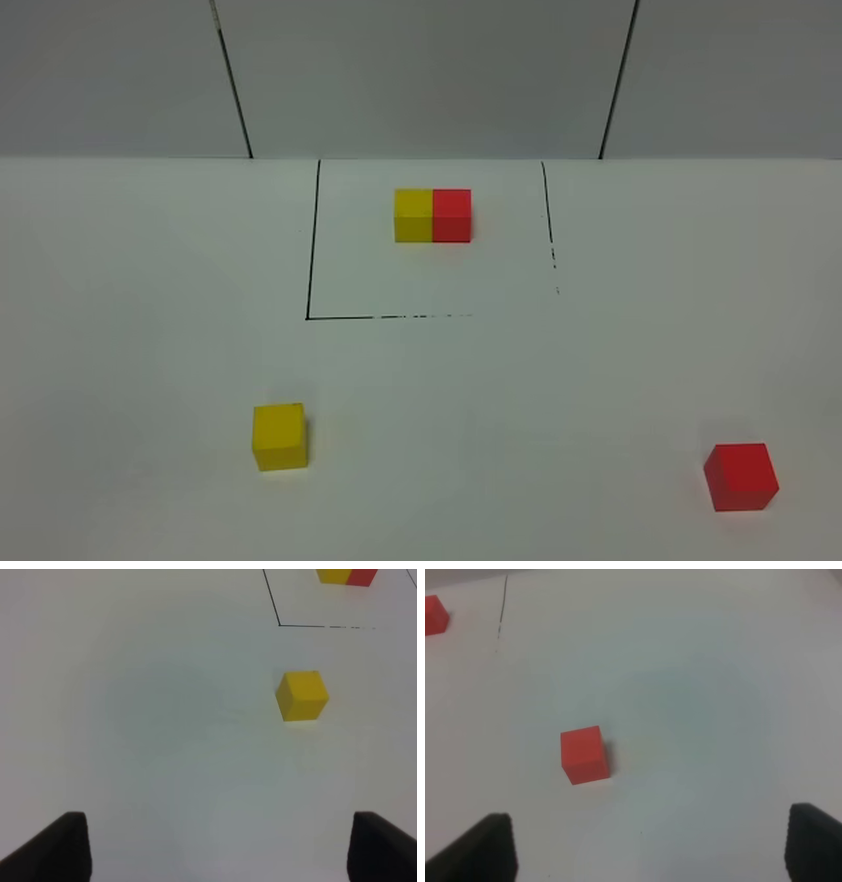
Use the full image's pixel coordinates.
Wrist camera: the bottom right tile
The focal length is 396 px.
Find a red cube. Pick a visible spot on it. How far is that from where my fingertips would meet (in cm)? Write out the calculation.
Where the fingertips would meet: at (643, 825), depth ≈ 12.0 cm
Red cube: at (583, 754), depth ≈ 37.3 cm
Forward = object depth - fingertip depth = 37.3 - 12.0 = 25.3 cm
Right of the fingertips ≈ -5.1 cm
Down from the fingertips ≈ -0.3 cm
Straight-line distance = √(forward² + right² + down²) = √(25.3² + (-5.1)² + (-0.3)²) = 25.8 cm
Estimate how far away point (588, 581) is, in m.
0.642
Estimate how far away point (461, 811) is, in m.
0.395
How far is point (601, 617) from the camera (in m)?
0.580
